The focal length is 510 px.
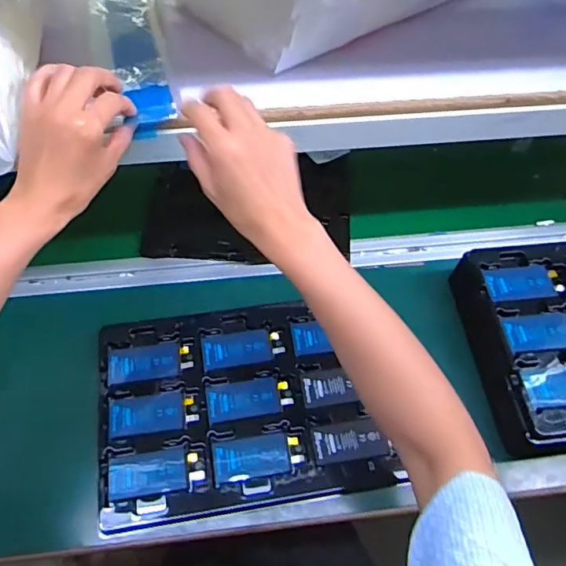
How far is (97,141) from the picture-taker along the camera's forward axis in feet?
1.327

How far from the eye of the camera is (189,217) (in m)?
0.730

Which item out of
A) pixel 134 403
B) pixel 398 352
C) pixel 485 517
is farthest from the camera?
pixel 134 403

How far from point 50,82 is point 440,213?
556 millimetres

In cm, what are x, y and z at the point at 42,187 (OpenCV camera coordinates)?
(-18.8, -7.5, 40.0)

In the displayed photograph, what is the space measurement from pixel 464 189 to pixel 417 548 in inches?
21.49

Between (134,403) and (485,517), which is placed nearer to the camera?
(485,517)

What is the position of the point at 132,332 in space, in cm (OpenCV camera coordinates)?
(-17.7, 5.8, 60.2)

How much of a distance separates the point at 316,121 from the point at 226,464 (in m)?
0.361

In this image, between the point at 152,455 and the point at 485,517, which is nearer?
the point at 485,517

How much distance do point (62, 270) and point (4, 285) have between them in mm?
272

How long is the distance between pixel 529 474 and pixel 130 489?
0.418m

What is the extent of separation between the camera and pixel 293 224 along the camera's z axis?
0.410 meters

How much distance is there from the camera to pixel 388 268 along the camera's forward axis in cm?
67.6

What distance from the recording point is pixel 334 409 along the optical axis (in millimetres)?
572

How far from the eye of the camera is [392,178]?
2.519 ft

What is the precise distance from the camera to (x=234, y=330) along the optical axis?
61.5 cm

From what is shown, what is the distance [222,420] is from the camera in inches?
21.99

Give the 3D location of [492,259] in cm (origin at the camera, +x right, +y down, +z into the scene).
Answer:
(24.6, -2.7, 60.5)

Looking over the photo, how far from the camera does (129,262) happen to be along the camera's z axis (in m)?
0.671

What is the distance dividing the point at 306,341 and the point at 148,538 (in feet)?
0.865

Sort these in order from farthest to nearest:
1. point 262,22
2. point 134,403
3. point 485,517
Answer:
point 134,403 → point 262,22 → point 485,517

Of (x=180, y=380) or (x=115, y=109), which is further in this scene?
(x=180, y=380)
